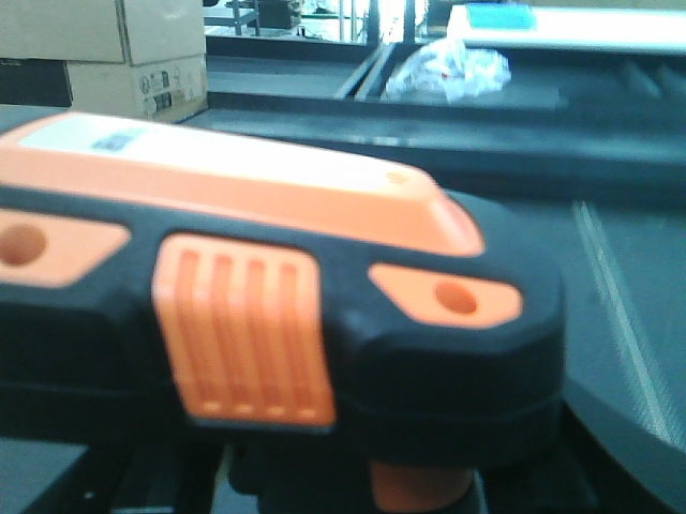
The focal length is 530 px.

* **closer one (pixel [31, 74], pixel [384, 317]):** Pixel [384, 317]
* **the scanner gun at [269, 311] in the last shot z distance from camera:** 62 millimeters
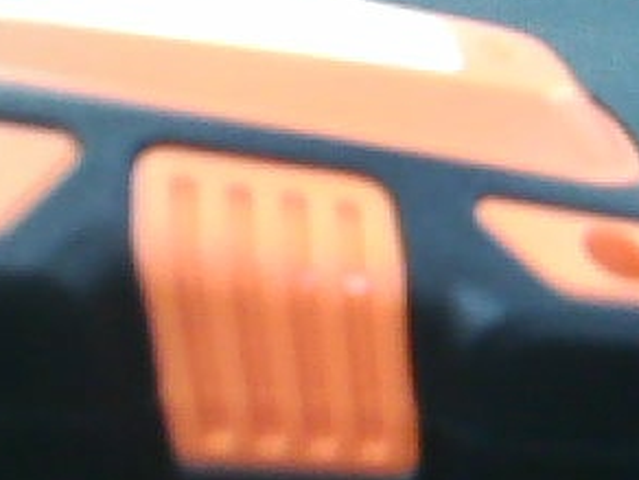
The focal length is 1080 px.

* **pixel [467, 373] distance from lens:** 62 millimeters
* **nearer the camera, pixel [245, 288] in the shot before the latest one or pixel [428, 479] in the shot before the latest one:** Pixel [245, 288] in the shot before the latest one
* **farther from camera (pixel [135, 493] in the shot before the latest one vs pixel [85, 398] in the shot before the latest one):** Pixel [135, 493] in the shot before the latest one
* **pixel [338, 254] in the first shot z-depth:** 68 millimeters
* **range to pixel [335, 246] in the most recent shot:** 64 millimeters
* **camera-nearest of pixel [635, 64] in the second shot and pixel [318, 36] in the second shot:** Pixel [318, 36] in the second shot
